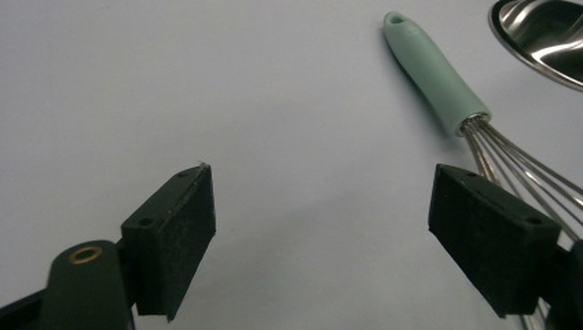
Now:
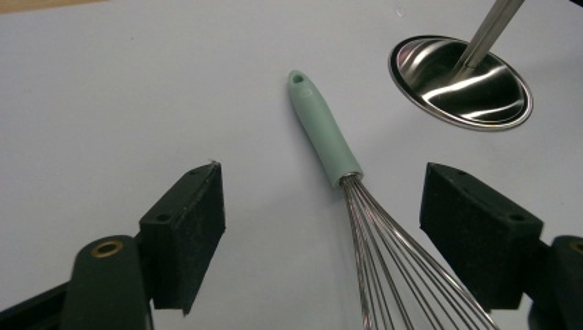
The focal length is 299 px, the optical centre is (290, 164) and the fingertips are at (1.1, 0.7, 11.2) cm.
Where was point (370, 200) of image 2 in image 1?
[503, 141]
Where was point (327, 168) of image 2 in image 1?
[442, 112]
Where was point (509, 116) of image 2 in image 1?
out of view
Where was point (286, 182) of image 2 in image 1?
[384, 131]
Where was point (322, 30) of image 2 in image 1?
out of view
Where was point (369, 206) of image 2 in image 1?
[500, 148]
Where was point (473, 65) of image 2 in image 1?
out of view
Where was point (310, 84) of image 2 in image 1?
[412, 25]
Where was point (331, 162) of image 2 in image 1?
[447, 105]
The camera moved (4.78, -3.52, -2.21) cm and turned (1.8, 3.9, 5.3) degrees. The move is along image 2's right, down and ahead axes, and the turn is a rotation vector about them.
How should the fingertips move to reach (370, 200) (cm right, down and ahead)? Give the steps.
Match in image 1: (503, 141)
Lens distortion: small
Without the rotation = (503, 141) rotated by (-1.8, -3.9, -5.3) degrees = (471, 133)
Disparity in x = 471 - 370 = 101 px
Pixels from centre = 471 - 290 = 181 px
Depth = (focal length * move right - pixels from centre * move ahead) / disparity = (299 * 4.78 - 181 * (-2.21)) / 101 = (1429.22 - (-400.01)) / 101 = 1829.23 / 101 = 18.1 cm
Right of the camera = (x - centre x) * depth / focal length = (370 - 290) * 18.1 / 299 = 4.8 cm
Down from the camera = (y - centre y) * depth / focal length = (200 - 164) * 18.1 / 299 = 2.2 cm
From the fingertips = (right, down, depth) - fingertips = (4.8, 2.2, 18.1) - (1.1, 0.7, 11.2) = (3.7, 1.5, 6.9) cm
Between the fingers? no
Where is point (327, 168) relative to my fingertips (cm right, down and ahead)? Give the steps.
Match in image 1: (442, 112)
Lens distortion: small
Without the rotation = (442, 112) rotated by (-1.8, -3.9, -5.3) degrees = (412, 111)
Disparity in x = 412 - 327 = 85 px
Pixels from centre = 412 - 290 = 122 px
Depth = (focal length * move right - pixels from centre * move ahead) / disparity = (299 * 4.78 - 122 * (-2.21)) / 85 = (1429.22 - (-269.62)) / 85 = 1698.84 / 85 = 20.0 cm
Right of the camera = (x - centre x) * depth / focal length = (327 - 290) * 20.0 / 299 = 2.5 cm
Down from the camera = (y - centre y) * depth / focal length = (168 - 164) * 20.0 / 299 = 0.3 cm
From the fingertips = (right, down, depth) - fingertips = (2.5, 0.3, 20.0) - (1.1, 0.7, 11.2) = (1.4, -0.4, 8.8) cm
Between the fingers? no
